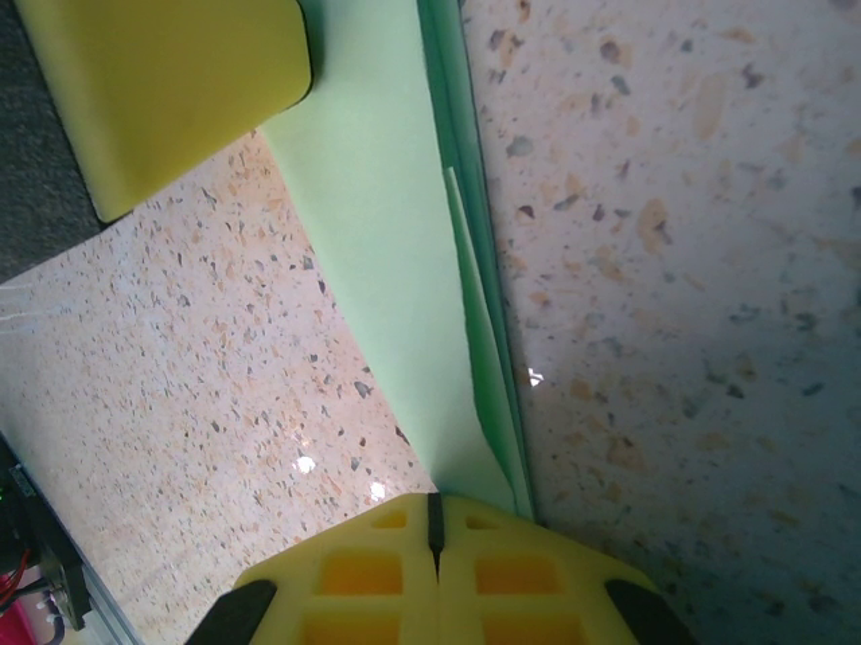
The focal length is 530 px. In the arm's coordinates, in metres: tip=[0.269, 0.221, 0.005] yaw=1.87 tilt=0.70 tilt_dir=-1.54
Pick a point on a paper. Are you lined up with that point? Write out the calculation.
Paper: at (357, 151)
Going straight down, the gripper lands at: (447, 517)
Error right in the image ≈ -0.015 m
Error up in the image ≈ 0.063 m
Image right, in the arm's axes = (cos(yaw), sin(yaw)) = (cos(1.87), sin(1.87)) = (-0.295, 0.956)
Image up, in the arm's axes = (-sin(yaw), cos(yaw)) = (-0.956, -0.295)
Move = error right * image right + error up * image up = -0.015 * (-0.295, 0.956) + 0.063 * (-0.956, -0.295) = (-0.056, -0.033) m
Goal = tip + move = (0.269, 0.221) + (-0.056, -0.033) = (0.213, 0.188) m
Length of the move = sqrt((-0.056)^2 + (-0.033)^2) = 0.065 m
Lined up (within 0.02 m)? 0.065 >= 0.02, so no
